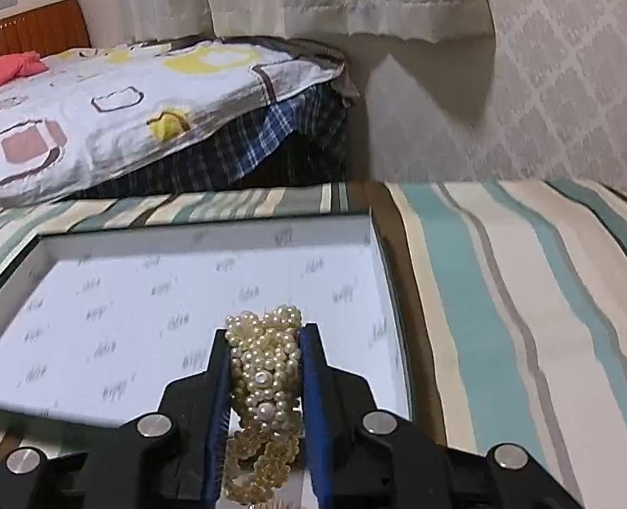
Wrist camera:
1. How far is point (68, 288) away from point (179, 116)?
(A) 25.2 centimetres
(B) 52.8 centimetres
B
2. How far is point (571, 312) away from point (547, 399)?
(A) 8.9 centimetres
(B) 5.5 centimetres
A
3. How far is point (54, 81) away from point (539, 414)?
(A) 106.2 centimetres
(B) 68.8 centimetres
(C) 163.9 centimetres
C
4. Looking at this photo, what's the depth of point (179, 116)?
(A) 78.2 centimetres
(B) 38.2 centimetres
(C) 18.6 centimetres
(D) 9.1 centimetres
A
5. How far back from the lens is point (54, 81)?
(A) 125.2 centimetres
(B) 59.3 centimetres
A
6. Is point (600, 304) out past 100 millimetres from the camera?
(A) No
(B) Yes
B
